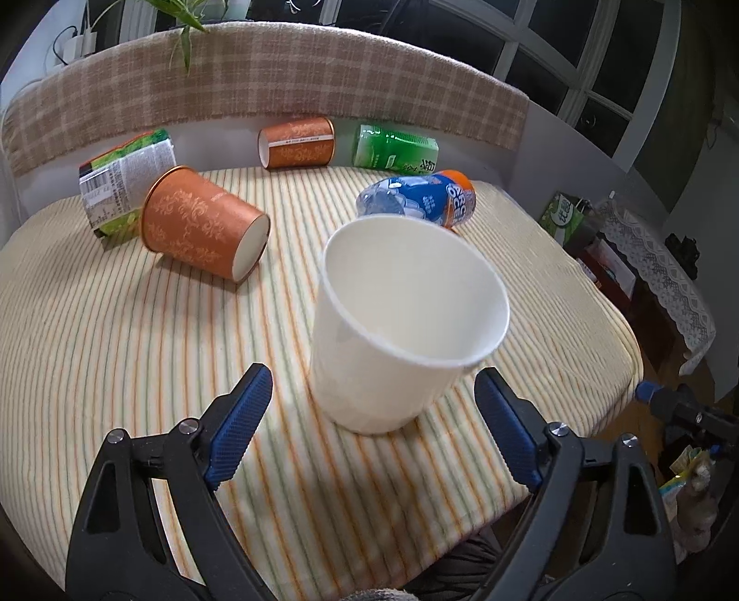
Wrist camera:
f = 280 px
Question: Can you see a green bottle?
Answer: Yes

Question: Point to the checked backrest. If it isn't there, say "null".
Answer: [277, 79]

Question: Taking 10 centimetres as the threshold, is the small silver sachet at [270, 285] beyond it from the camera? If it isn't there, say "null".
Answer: null

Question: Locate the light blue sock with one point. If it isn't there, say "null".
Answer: null

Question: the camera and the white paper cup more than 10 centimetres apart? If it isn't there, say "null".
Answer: Yes

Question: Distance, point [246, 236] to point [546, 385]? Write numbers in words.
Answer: Twenty-five centimetres

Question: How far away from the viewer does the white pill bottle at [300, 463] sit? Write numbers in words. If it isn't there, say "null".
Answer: null

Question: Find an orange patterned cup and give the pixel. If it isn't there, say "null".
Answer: [199, 224]

